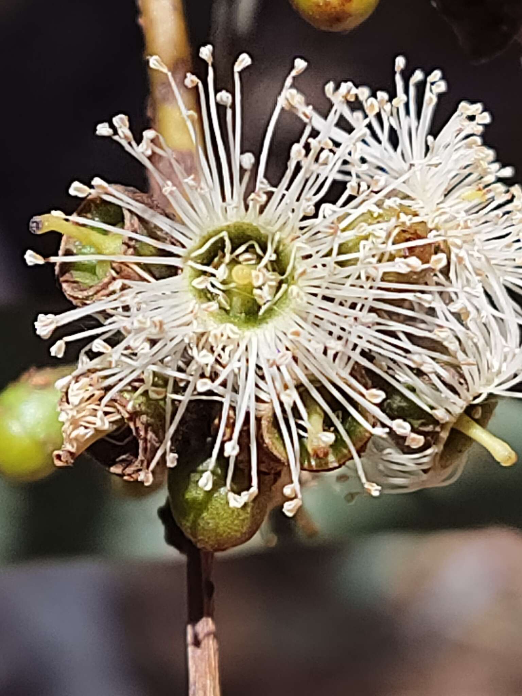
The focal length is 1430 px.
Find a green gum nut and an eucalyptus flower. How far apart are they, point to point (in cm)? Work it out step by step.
Green gum nut: pixel (215, 506), depth ≈ 6.3 cm
Eucalyptus flower: pixel (225, 300), depth ≈ 6.2 cm
Gap across the image ≈ 0.9 cm
Depth gap = 6.3 - 6.2 = 0.1 cm
Total distance = √(gap across the image² + depth gap²) = √(0.9² + 0.1²) = 0.9 cm
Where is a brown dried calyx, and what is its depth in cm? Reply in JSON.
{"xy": [107, 271], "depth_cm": 6.2}
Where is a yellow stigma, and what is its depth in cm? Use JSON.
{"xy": [77, 233], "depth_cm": 6.1}
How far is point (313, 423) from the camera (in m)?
0.062
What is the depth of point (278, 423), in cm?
6.2
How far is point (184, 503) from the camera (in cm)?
6.3
